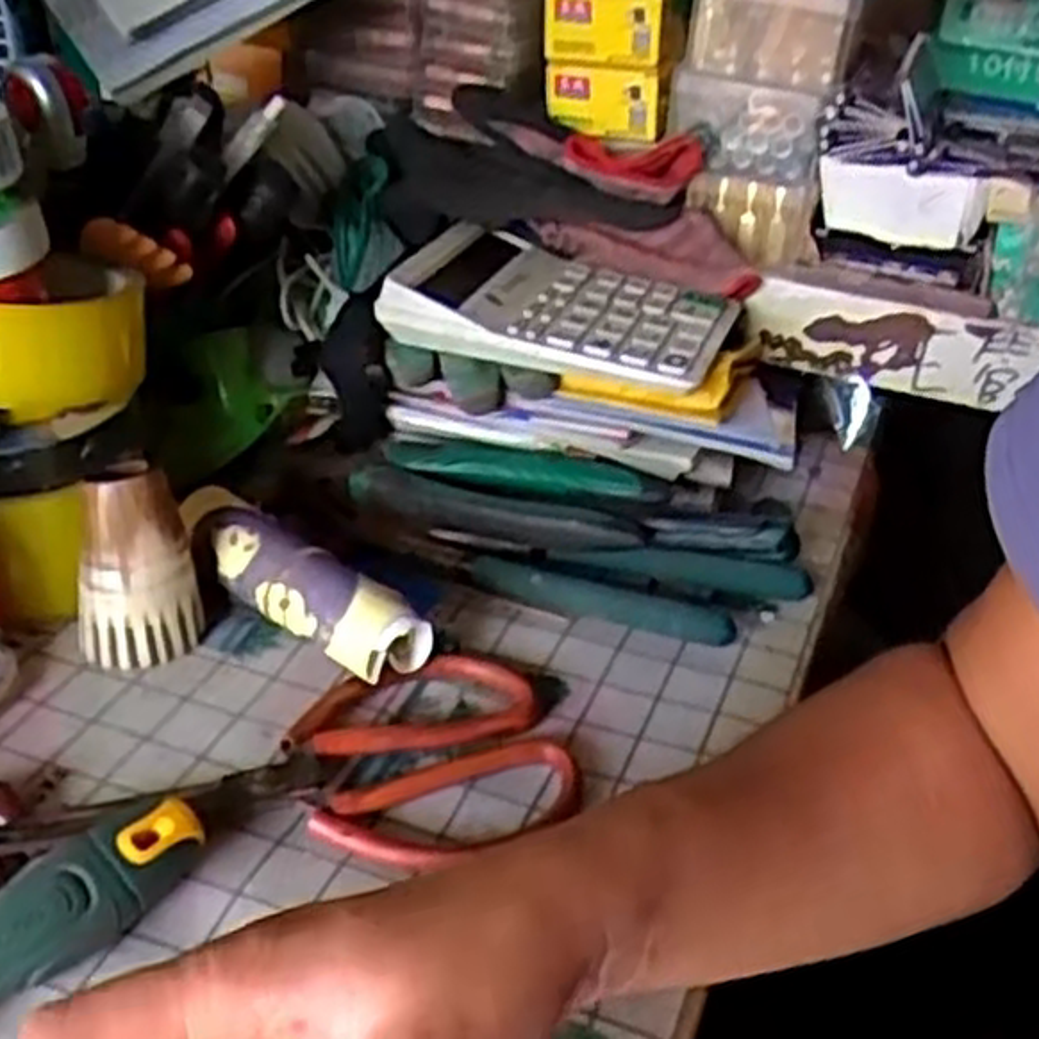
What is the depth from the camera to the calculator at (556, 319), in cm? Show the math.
Edges: (389, 273), (717, 353)
True size across the view ≈ 17.1 cm
Apparent size = sqrt((717 - 389)^2 + (353 - 273)^2) = 338 px
Focal length ≈ 1220 px
Depth = focal length * true size / apparent size = 1220 * 17.1 / 338 = 61.7 cm
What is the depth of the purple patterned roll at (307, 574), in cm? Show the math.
Edges: (179, 509), (425, 664)
True size across the view ≈ 11.9 cm
Apparent size = sqrt((425 - 179)^2 + (664 - 509)^2) = 291 px
Depth = focal length * true size / apparent size = 1220 * 11.9 / 291 = 49.9 cm
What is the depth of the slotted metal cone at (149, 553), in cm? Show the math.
Edges: (141, 460), (141, 669)
True size across the view ≈ 8.4 cm
Apparent size = 669 - 460 = 209 px
Depth = focal length * true size / apparent size = 1220 * 8.4 / 209 = 49.0 cm
